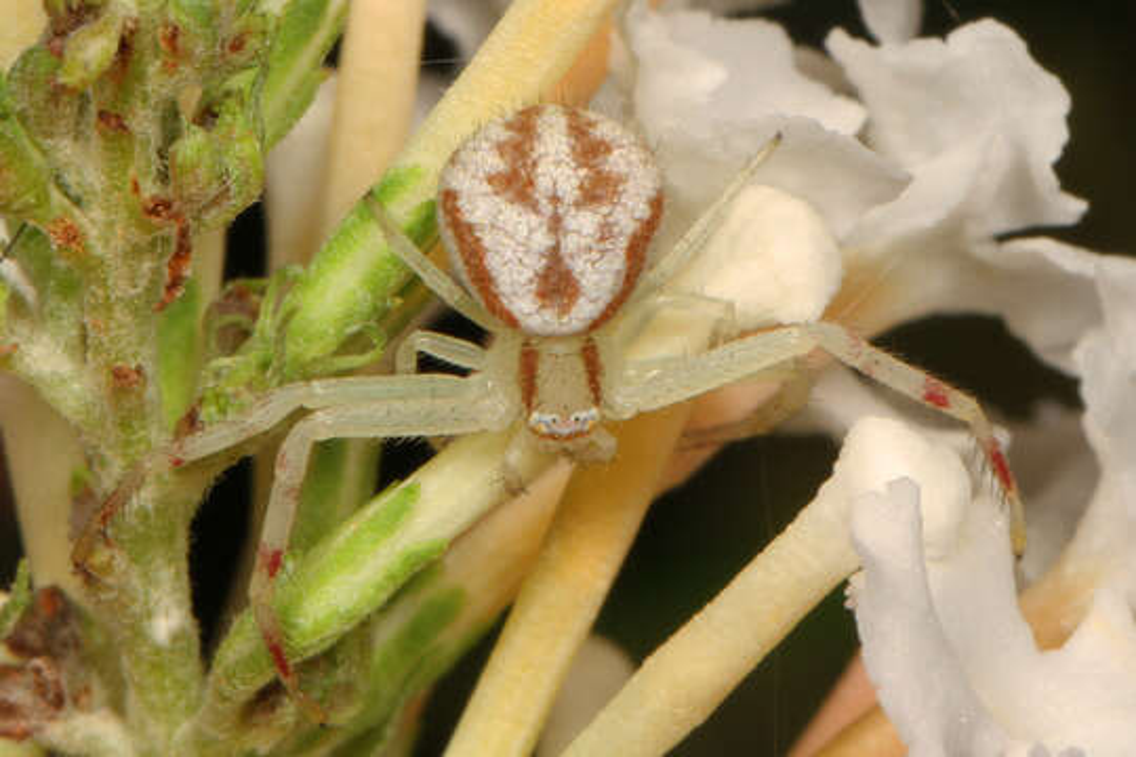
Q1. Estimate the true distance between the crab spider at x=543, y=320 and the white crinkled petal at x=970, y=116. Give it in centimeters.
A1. approx. 0.8 cm

